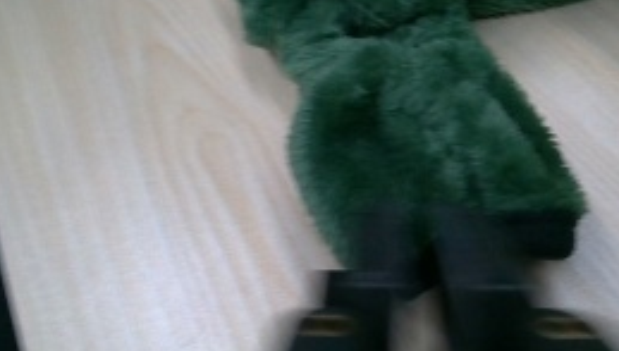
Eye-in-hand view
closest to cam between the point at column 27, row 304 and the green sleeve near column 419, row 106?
I'd say the green sleeve near column 419, row 106.
